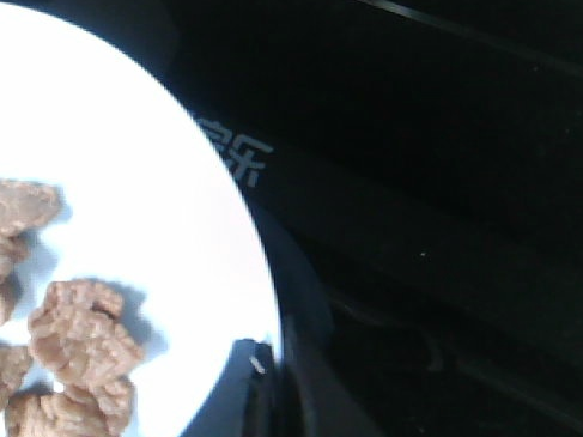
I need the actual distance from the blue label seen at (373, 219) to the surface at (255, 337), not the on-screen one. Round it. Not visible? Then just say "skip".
skip

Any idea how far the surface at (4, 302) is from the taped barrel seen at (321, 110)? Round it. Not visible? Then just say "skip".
skip

